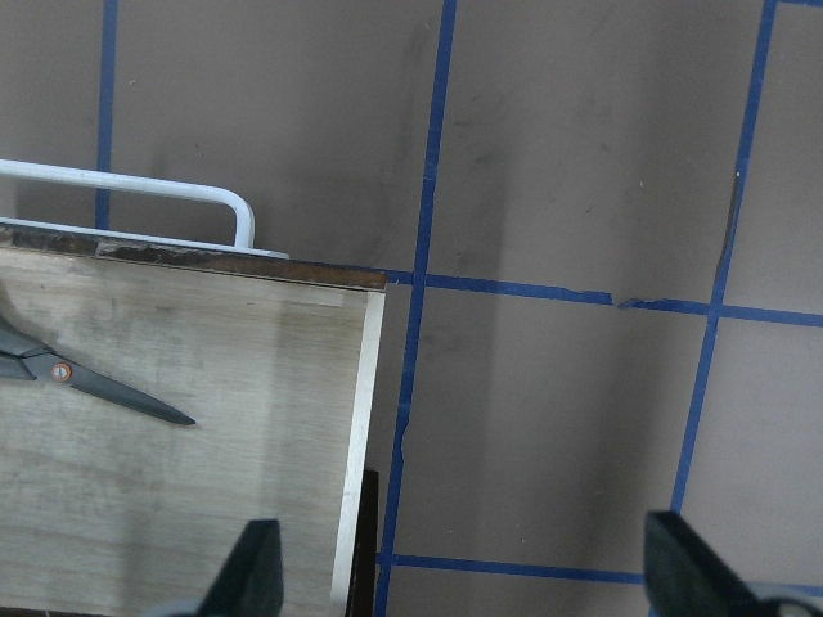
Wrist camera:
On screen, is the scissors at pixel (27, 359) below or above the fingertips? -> above
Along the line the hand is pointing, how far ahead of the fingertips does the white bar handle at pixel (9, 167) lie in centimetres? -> approx. 15.6 centimeters
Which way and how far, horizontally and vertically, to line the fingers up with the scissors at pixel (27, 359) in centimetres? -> left 23.6 centimeters; up 1.1 centimeters
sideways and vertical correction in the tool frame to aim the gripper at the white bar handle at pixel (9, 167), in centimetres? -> left 22.2 centimeters; up 11.6 centimeters
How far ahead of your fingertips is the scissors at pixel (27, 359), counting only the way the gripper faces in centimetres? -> approx. 18.1 centimeters
